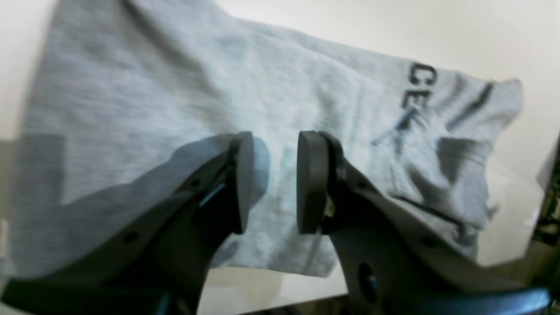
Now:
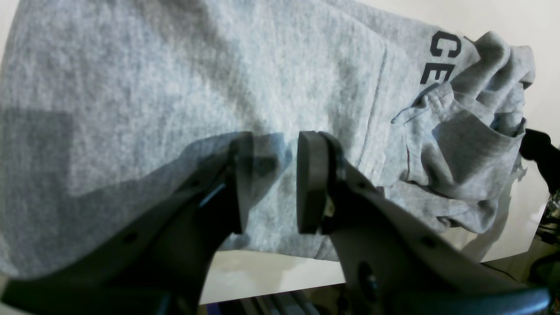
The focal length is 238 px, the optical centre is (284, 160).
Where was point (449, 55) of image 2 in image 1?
[427, 83]
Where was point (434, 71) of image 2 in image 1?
[413, 97]
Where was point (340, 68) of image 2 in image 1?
[322, 101]
